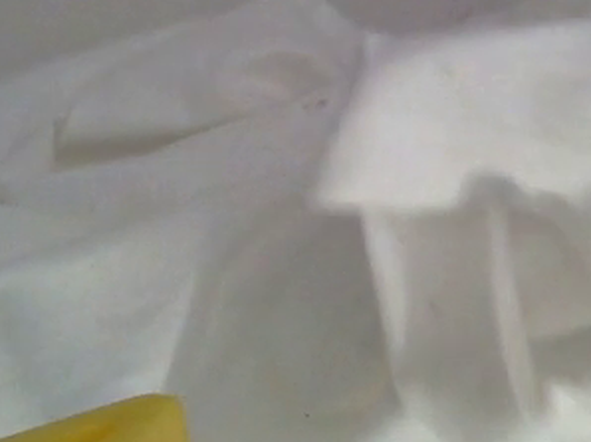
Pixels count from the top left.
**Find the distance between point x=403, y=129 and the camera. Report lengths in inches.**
5.5 in

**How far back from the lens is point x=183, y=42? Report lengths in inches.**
13.0 in

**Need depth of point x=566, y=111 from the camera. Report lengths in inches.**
5.3 in

